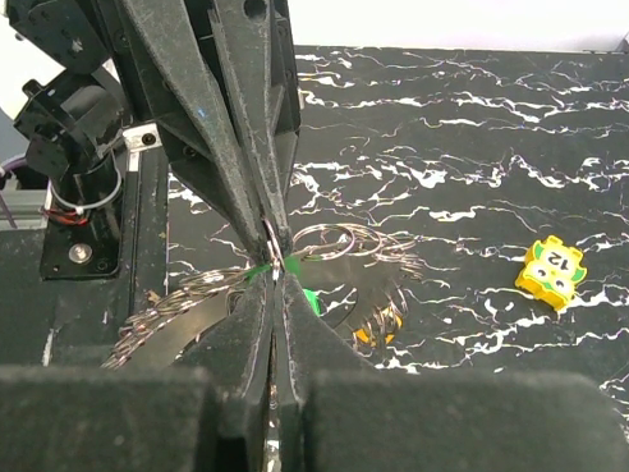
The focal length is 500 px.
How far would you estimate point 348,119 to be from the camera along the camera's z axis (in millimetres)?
608

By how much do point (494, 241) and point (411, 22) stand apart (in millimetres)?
375

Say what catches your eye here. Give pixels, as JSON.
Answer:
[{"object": "thin silvery wire keyring", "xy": [347, 242]}]

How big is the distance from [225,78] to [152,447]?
0.473 feet

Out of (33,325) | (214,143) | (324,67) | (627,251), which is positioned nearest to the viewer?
(214,143)

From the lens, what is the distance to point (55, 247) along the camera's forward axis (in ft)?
1.47

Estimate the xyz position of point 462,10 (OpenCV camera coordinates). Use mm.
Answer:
(215, -329, 732)

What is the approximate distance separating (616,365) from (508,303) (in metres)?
0.11

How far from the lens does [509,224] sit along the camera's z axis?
0.56 m

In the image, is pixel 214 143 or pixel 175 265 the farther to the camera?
pixel 175 265

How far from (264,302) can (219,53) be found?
8.7cm

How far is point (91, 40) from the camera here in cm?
26.8

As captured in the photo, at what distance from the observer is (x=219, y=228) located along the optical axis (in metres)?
0.49

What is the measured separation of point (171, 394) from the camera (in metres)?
0.03

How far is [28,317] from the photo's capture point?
414 millimetres

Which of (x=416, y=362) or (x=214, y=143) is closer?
(x=214, y=143)

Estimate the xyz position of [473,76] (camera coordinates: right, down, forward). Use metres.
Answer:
(0.218, -0.220, 0.694)

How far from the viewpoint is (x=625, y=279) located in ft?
1.78
